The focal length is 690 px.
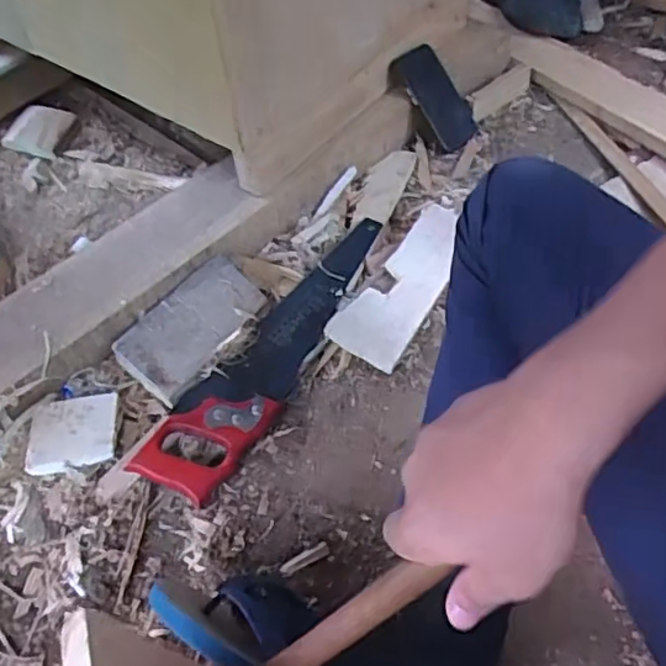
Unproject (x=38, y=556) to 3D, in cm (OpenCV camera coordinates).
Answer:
(-28.6, 21.7, 67.2)

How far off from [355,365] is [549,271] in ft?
1.096

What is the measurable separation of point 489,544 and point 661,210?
74.6 centimetres

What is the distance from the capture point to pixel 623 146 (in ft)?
3.151

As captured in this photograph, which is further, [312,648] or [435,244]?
[435,244]

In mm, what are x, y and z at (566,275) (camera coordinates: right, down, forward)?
(161, -39, 476)

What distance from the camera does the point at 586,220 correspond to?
48.1cm

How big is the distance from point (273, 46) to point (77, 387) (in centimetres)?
44.7

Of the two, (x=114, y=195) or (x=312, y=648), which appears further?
(x=114, y=195)

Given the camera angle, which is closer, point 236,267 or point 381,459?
point 381,459

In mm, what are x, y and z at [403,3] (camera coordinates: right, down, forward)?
(97, -451, 946)

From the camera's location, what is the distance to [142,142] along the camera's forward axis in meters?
1.062

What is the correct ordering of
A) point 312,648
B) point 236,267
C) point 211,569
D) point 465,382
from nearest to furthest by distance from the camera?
point 312,648, point 465,382, point 211,569, point 236,267

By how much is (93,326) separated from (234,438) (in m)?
0.206

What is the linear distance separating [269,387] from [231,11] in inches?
15.51

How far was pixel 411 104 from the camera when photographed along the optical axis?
0.958 metres

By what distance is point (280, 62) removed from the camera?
825mm

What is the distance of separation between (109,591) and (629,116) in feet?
2.938

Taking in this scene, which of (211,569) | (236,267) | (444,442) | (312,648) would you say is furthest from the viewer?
(236,267)

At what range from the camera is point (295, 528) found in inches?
26.73

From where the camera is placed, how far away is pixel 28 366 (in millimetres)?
738

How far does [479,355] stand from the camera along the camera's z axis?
0.538 metres

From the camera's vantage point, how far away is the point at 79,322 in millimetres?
765
